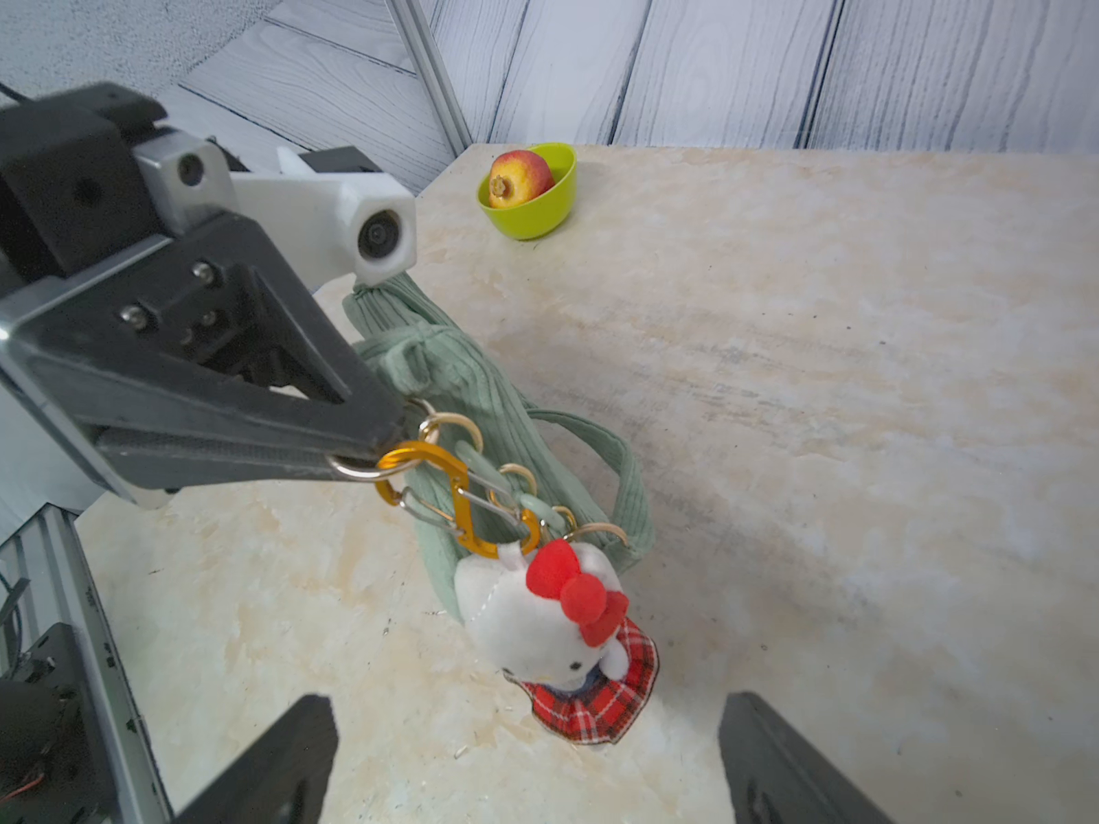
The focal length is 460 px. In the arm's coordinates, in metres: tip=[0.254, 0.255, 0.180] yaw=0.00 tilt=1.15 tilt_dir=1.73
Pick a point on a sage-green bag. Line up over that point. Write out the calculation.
Sage-green bag: pixel (425, 358)
Going straight down, the gripper lands at: (642, 768)
Error right in the image ≈ -0.031 m
Error up in the image ≈ 0.089 m
Image right, in the arm's axes = (cos(yaw), sin(yaw)) = (cos(0.00), sin(0.00)) = (1.000, 0.000)
Image up, in the arm's axes = (-sin(yaw), cos(yaw)) = (0.000, 1.000)
Move = error right × image right + error up × image up = -0.031 × (1.000, 0.000) + 0.089 × (0.000, 1.000) = (-0.031, 0.089) m
Goal = tip + move = (0.254, 0.255) + (-0.031, 0.089) = (0.223, 0.344) m
Length of the move = √((-0.031)² + 0.089²) = 0.094 m
Lined up already (within 0.02 m)? 0.094 ≥ 0.02, so no
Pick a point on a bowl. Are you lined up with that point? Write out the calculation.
Bowl: pixel (526, 221)
Going straight down, the gripper lands at: (642, 768)
Error right in the image ≈ -0.049 m
Error up in the image ≈ 0.412 m
Image right, in the arm's axes = (cos(yaw), sin(yaw)) = (cos(0.00), sin(0.00)) = (1.000, 0.000)
Image up, in the arm's axes = (-sin(yaw), cos(yaw)) = (0.000, 1.000)
Move = error right × image right + error up × image up = -0.049 × (1.000, 0.000) + 0.412 × (0.000, 1.000) = (-0.049, 0.412) m
Goal = tip + move = (0.254, 0.255) + (-0.049, 0.412) = (0.205, 0.667) m
Length of the move = √((-0.049)² + 0.412²) = 0.415 m
Lined up (within 0.02 m)? 0.415 ≥ 0.02, so no
